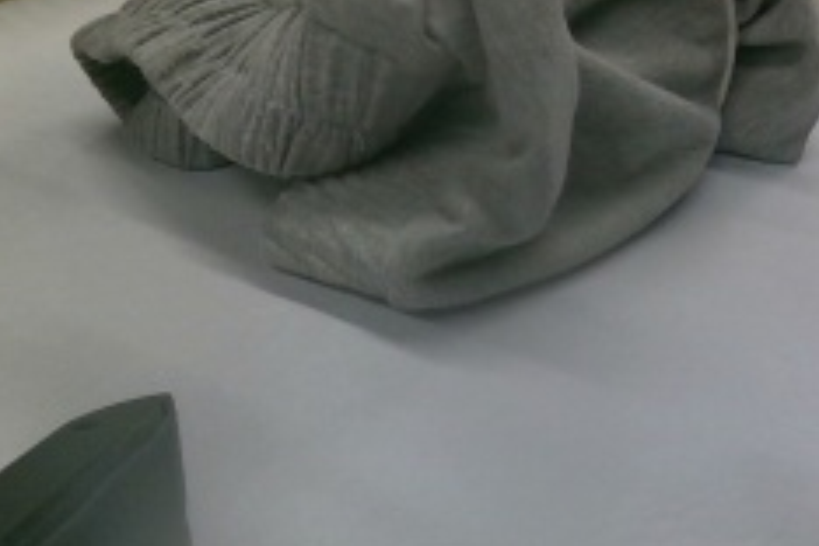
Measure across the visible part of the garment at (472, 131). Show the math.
Actual size: about 22.9 cm
Edges: (124, 131), (810, 131)
Size in pixels = 810 - 124 = 686 px
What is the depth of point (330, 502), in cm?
15.9
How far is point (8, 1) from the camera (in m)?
0.385
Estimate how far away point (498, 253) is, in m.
0.201
